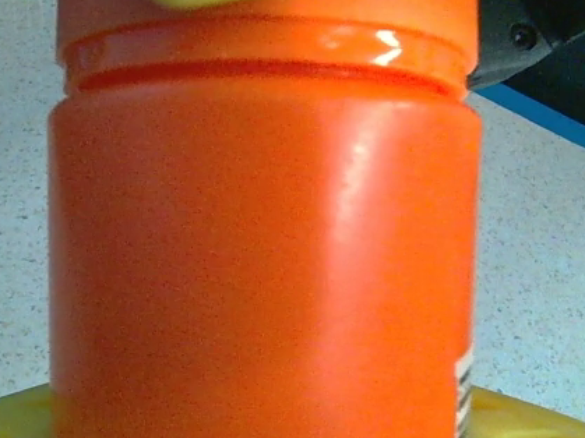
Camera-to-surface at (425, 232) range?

Roughly 52 mm

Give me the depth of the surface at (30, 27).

Roughly 486 mm

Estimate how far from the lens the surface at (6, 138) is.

Roughly 395 mm

